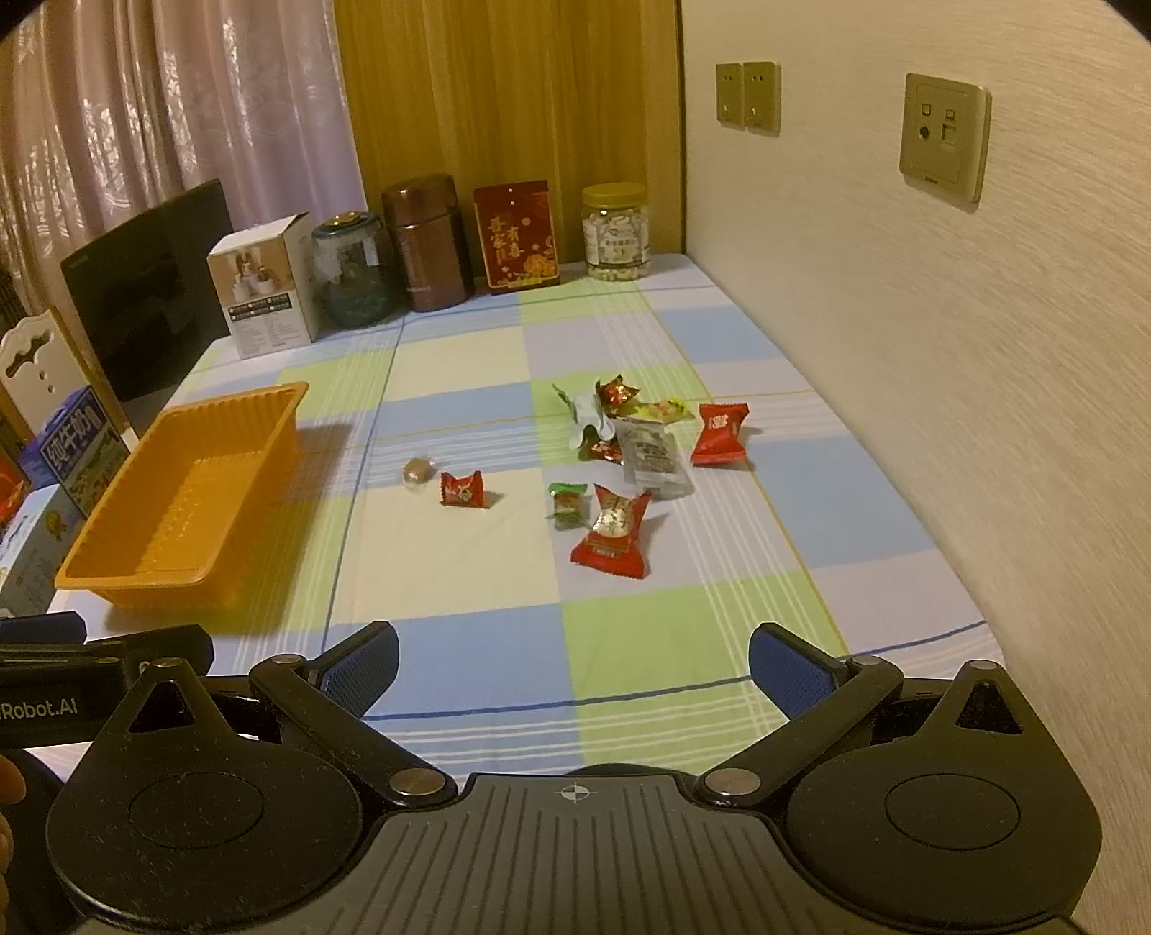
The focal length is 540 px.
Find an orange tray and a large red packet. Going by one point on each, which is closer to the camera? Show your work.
Orange tray: pixel (170, 537), depth ≈ 43.8 cm
Large red packet: pixel (609, 550), depth ≈ 37.3 cm
Comparison: 37.3 < 43.8
Closer to the camera: large red packet
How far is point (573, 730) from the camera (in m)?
0.29
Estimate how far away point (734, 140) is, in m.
0.56
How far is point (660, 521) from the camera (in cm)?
40.9
